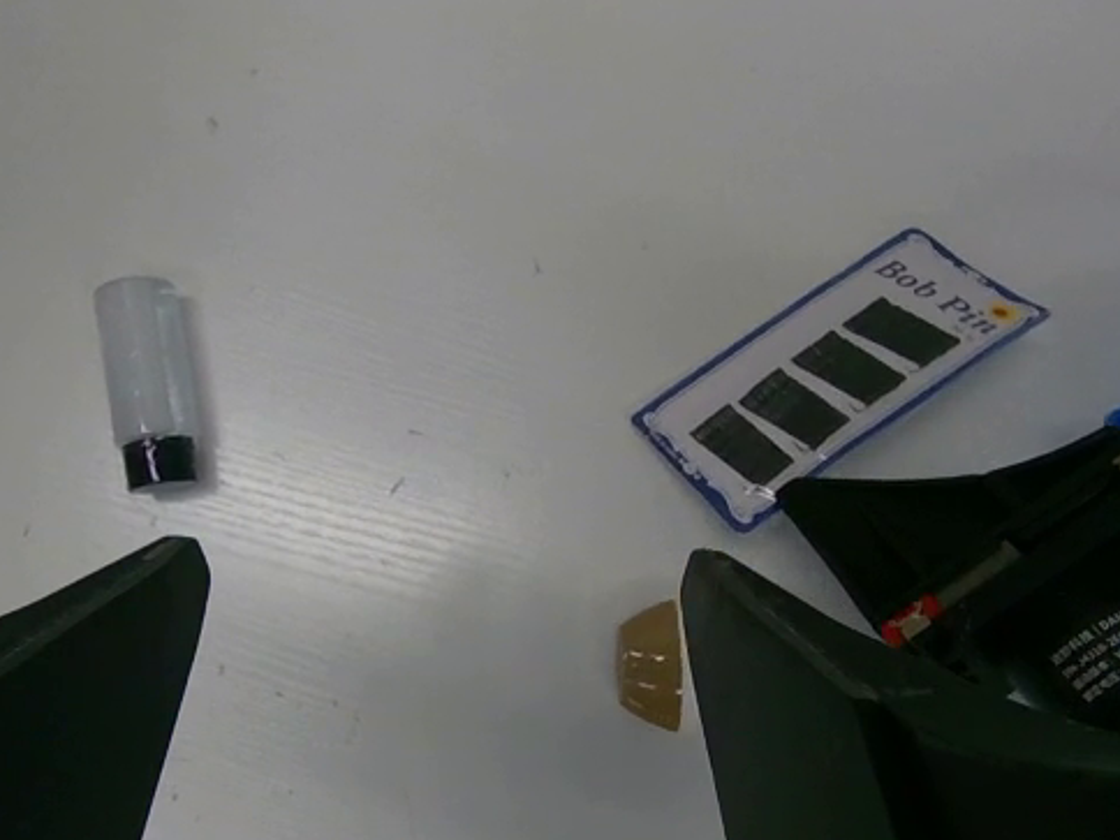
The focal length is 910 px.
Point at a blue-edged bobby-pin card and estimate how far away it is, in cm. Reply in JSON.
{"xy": [841, 369], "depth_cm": 41.2}
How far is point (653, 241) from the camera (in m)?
0.427
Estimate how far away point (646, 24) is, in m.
0.442
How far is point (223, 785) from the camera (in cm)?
39.0
